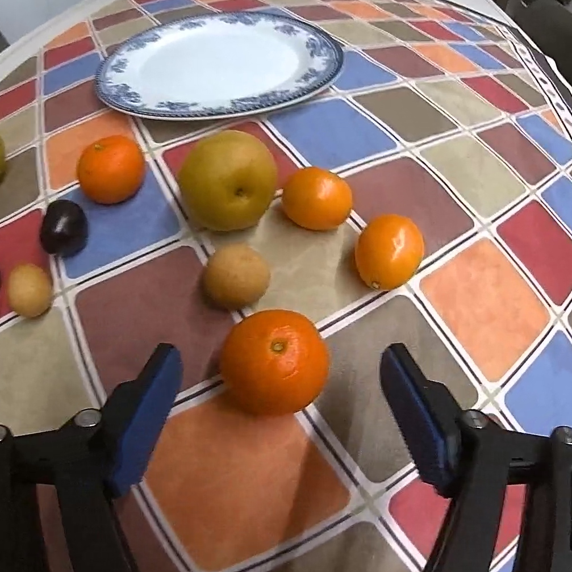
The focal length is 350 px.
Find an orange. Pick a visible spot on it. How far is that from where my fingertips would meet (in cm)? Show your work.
Where the fingertips would meet: pixel (283, 349), depth ≈ 12.9 cm
Orange: pixel (274, 363), depth ≈ 11.1 cm
Forward = object depth - fingertip depth = 11.1 - 12.9 = -1.8 cm
Right of the fingertips ≈ -0.3 cm
Down from the fingertips ≈ -0.1 cm
Total distance = √(forward² + right² + down²) = √((-1.8)² + (-0.3)² + (-0.1)²) = 1.8 cm
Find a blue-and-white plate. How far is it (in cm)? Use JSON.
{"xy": [217, 65], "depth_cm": 26.7}
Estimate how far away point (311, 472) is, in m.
0.118
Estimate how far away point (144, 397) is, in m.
0.082
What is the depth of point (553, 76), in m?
0.372
